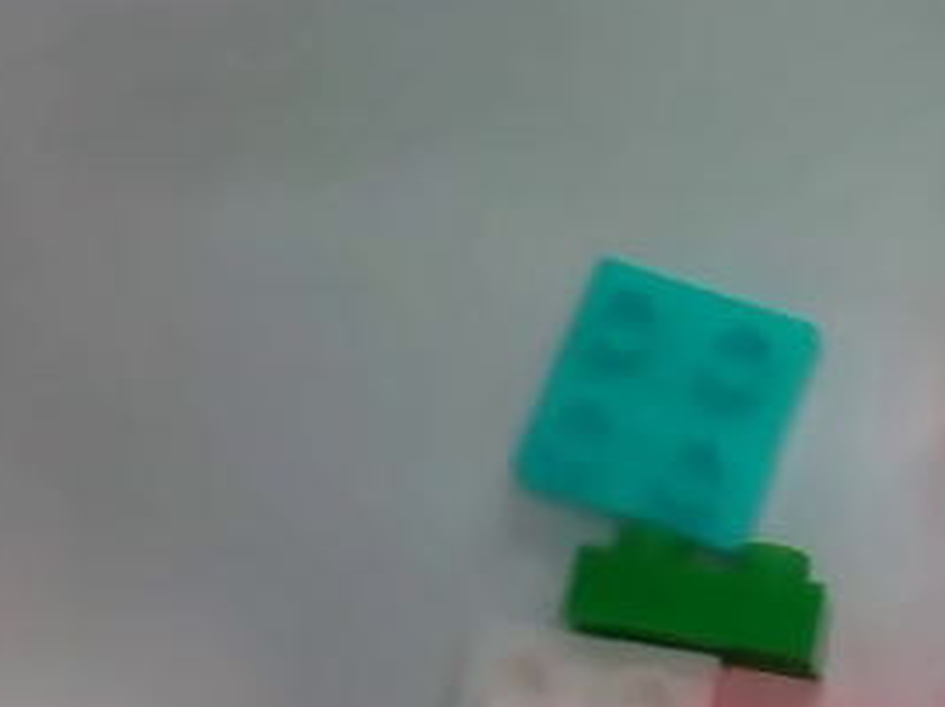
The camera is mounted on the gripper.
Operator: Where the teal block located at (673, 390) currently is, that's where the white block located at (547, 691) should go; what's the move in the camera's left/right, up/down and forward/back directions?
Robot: Right: 1.5 cm, up: 3.4 cm and forward: 1.4 cm.
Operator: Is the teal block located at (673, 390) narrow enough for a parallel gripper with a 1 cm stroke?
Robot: No.
